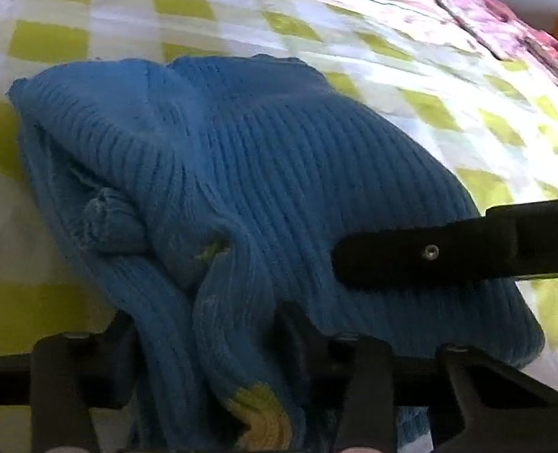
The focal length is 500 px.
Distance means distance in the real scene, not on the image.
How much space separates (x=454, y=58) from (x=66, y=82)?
588mm

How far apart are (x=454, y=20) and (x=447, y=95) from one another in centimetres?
44.8

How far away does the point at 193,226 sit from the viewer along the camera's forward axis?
13.9 centimetres

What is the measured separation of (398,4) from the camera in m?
0.751

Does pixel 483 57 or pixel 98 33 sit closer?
pixel 98 33

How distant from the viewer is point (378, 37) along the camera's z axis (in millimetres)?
537

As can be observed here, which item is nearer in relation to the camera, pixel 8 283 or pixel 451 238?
pixel 451 238

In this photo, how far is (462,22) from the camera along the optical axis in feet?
2.723

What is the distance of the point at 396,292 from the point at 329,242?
28mm

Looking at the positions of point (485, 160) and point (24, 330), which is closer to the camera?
point (24, 330)

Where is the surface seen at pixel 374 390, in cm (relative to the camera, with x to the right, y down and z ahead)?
(1.7, 2.8, 8.2)

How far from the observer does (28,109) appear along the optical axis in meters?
0.171

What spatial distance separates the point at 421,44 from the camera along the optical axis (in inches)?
24.60

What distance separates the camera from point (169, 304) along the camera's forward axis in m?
0.132

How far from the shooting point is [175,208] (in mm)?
139

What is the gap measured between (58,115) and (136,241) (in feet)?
0.193

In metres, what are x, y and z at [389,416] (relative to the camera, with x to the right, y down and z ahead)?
(0.018, 0.030, 0.074)

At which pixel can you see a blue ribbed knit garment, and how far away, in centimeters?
[263, 158], 17.7 centimeters
